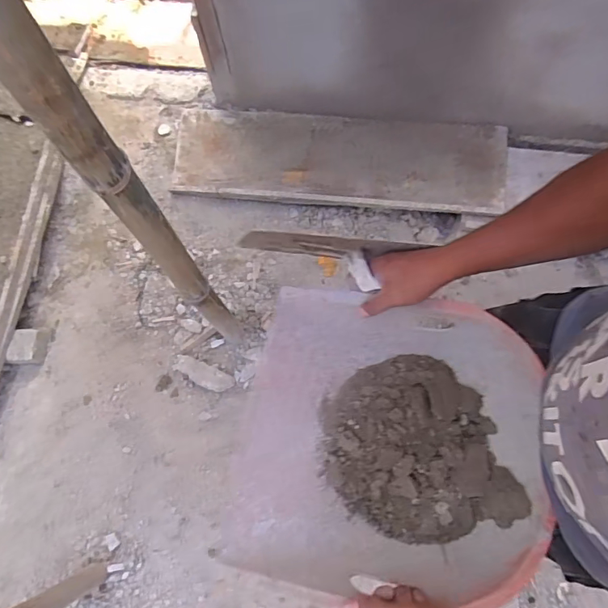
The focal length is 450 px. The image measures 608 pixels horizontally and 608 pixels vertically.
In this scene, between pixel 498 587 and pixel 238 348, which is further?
pixel 238 348

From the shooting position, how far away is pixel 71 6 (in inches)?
63.84

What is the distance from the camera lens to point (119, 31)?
1.605 metres

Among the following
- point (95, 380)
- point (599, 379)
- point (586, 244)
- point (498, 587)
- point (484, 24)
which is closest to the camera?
point (599, 379)

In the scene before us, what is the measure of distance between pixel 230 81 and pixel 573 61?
998 mm

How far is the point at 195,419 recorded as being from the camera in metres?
1.375

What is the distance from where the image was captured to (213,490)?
51.95 inches

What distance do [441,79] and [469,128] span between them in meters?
0.202

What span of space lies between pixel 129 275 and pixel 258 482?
1086mm

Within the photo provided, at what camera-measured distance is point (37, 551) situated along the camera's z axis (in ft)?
4.230

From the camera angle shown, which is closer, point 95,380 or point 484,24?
point 484,24

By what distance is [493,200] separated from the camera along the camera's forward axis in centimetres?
141.9

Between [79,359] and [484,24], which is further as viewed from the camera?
[79,359]

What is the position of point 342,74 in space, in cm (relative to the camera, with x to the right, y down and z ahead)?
(11.5, -68.6, 136.0)

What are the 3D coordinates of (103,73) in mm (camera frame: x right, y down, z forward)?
(-698, -799, 1579)

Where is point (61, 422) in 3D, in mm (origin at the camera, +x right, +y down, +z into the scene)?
(-739, 360, 1382)

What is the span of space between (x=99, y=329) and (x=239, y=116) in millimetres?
845

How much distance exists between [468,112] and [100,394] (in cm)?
145.3

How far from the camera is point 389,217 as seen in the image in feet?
4.966

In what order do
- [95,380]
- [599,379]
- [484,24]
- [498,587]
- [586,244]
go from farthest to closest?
[95,380], [484,24], [498,587], [586,244], [599,379]

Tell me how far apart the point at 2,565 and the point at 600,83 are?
2197mm

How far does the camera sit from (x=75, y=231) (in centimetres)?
157.4

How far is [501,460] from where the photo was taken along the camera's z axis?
68.0 cm
